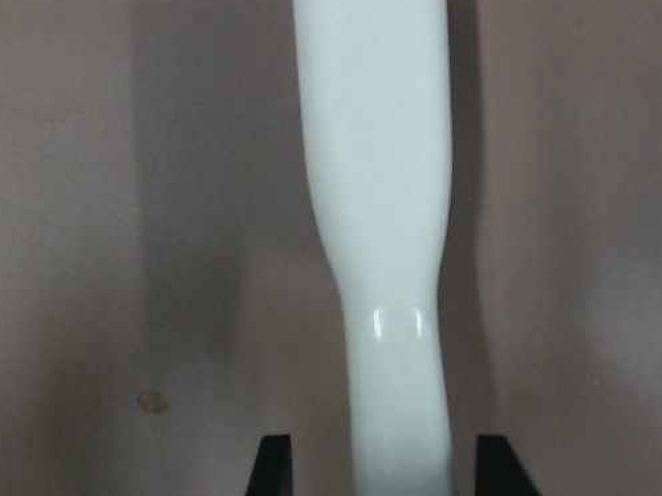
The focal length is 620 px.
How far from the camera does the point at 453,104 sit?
0.689 feet

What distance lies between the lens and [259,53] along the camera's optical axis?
210 mm

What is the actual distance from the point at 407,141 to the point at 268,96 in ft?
0.245

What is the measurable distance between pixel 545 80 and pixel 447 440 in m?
0.128

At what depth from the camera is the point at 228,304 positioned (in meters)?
0.211

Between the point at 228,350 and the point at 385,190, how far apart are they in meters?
0.091

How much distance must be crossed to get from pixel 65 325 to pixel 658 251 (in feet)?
0.673

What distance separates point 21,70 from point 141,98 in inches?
1.62

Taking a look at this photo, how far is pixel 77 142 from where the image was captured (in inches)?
8.26

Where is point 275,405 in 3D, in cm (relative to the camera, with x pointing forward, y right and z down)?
(21.1, -1.9, 5.4)

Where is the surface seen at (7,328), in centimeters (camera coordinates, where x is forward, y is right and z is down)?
(21.1, -11.0, 2.7)

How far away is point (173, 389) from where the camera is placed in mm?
211

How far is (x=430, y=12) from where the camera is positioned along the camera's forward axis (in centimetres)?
15.3

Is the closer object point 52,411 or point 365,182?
point 365,182

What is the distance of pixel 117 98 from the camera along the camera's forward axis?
210mm

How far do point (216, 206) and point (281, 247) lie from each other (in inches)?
1.03

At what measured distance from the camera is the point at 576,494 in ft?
0.695

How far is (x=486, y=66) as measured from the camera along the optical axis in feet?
0.689

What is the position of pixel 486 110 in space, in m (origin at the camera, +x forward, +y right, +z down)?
(0.210, 0.053, -0.047)

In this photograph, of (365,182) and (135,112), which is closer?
(365,182)

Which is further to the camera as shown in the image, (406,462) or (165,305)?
(165,305)
